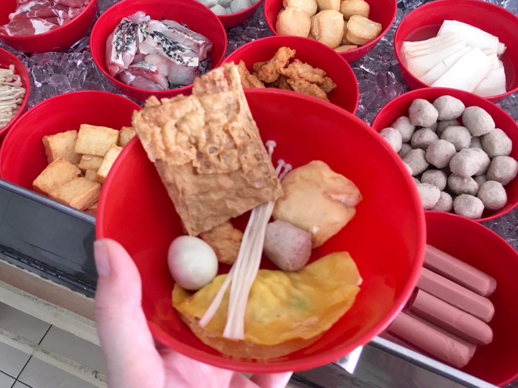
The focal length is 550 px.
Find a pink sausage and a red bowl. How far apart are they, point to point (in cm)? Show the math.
Pink sausage: at (433, 340), depth ~ 38.0 cm
Red bowl: at (362, 236), depth ~ 32.6 cm
Difference across the image ~ 10.1 cm
Depth difference = 38.0 - 32.6 = 5.4 cm
Total distance = sqrt(difference across the image**2 + depth difference**2) = sqrt(10.1**2 + 5.4**2) = 11.5 cm
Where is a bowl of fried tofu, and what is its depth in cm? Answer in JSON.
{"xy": [68, 146], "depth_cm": 44.0}
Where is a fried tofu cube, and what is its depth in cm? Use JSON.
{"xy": [78, 193], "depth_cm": 40.3}
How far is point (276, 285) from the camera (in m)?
0.313
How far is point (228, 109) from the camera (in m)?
0.316
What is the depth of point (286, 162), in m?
0.358
